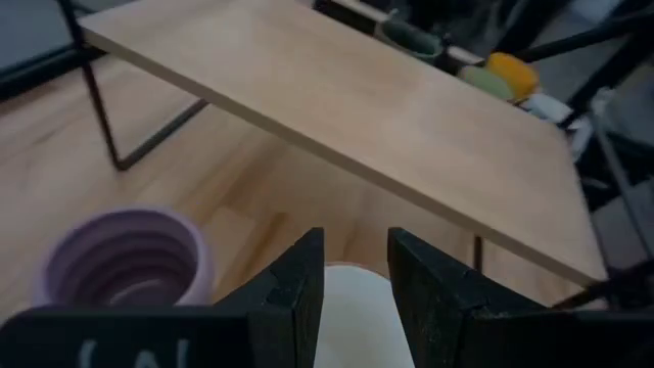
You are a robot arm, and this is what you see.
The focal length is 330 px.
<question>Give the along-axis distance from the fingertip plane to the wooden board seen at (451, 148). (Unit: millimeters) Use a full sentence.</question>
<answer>Along the tool axis, the wooden board seen at (451, 148) sits beyond the tool tip by 164 mm.</answer>
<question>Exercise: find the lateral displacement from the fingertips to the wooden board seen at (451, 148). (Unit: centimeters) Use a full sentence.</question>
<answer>The lateral move that lines the hand up with the wooden board seen at (451, 148) is 8.7 cm to the right.</answer>
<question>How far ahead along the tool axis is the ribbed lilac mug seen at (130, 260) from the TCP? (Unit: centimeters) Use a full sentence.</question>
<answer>Only counting the approach direction, the ribbed lilac mug seen at (130, 260) is forward of the fingertip plane by 9.9 cm.</answer>
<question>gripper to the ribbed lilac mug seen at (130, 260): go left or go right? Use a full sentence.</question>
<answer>Horizontally, the ribbed lilac mug seen at (130, 260) is offset from the gripper to the left.</answer>
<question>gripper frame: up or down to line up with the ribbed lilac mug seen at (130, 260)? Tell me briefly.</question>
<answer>It's down.</answer>
